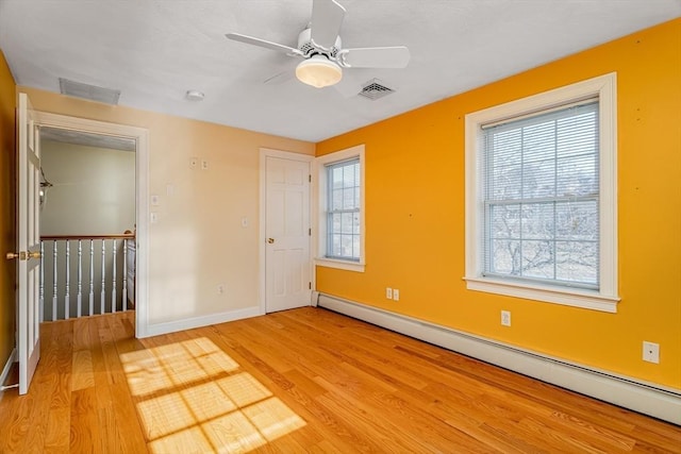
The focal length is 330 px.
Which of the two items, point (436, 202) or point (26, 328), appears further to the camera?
point (436, 202)

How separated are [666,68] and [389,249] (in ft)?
8.43

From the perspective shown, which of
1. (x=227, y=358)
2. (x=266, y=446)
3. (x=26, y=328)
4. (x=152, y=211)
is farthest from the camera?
(x=152, y=211)

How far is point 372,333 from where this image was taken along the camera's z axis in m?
3.59

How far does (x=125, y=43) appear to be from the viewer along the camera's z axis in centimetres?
219

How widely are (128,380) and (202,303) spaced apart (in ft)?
4.48

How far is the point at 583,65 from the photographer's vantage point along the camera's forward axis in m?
2.32

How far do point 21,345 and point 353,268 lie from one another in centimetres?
308

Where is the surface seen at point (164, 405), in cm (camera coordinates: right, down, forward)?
(-117, 118, 219)

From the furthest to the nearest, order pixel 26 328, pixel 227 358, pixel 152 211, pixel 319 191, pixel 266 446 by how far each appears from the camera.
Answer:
1. pixel 319 191
2. pixel 152 211
3. pixel 227 358
4. pixel 26 328
5. pixel 266 446

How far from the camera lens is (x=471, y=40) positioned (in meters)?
2.18

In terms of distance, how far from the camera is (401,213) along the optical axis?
363 centimetres

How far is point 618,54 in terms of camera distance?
7.14ft

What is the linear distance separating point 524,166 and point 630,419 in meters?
1.82

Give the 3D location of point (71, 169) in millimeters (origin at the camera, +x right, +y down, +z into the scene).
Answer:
(-4247, -908, 5230)

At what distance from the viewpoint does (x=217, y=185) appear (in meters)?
3.97

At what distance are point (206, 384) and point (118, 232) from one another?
4.26 meters

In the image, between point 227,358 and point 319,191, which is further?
point 319,191

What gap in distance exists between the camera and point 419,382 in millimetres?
2488

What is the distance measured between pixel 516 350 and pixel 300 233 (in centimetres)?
300

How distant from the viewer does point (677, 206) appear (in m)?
1.97

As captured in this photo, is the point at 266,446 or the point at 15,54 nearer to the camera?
the point at 266,446

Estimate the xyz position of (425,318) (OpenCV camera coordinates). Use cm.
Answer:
(86, 93, 336)
